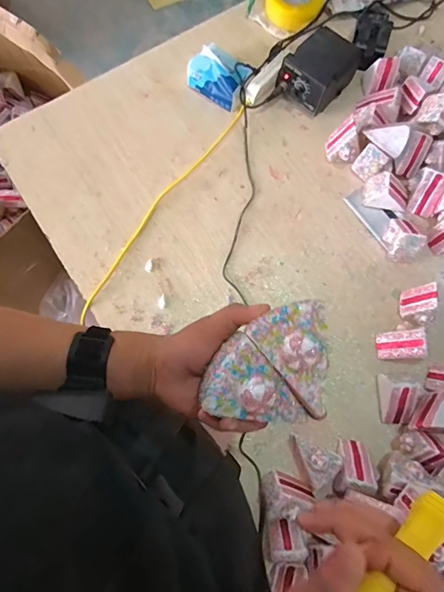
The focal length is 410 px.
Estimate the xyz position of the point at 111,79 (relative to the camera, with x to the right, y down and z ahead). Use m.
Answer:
(-0.244, -0.479, 0.906)

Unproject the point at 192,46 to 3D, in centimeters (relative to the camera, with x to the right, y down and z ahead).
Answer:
(-6.7, -56.8, 93.7)

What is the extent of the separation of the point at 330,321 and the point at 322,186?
283mm

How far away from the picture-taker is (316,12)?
3.064ft

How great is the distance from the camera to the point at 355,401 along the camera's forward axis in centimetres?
75.7

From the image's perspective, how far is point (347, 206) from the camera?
2.815 ft

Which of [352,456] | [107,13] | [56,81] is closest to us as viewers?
[352,456]

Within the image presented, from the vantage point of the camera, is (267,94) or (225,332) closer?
(225,332)

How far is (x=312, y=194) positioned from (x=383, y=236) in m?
0.166

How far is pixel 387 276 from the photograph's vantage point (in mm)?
815

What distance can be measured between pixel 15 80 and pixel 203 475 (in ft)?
4.701

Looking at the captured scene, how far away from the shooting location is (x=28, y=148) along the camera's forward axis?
84.3 centimetres

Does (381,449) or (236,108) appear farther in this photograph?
(236,108)

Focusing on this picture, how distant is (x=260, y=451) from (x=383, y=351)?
0.296 meters

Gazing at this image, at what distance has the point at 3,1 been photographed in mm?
1702

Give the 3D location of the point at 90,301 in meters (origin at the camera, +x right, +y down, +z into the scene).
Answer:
(-0.251, 0.011, 0.775)

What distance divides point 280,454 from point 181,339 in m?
0.445

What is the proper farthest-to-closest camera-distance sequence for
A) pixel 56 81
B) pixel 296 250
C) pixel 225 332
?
pixel 56 81
pixel 296 250
pixel 225 332

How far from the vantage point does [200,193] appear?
0.852 metres

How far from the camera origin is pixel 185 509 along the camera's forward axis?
323 mm

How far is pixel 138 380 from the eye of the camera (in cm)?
37.6

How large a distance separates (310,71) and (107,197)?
1.595 ft

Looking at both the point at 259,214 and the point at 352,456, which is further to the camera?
the point at 259,214
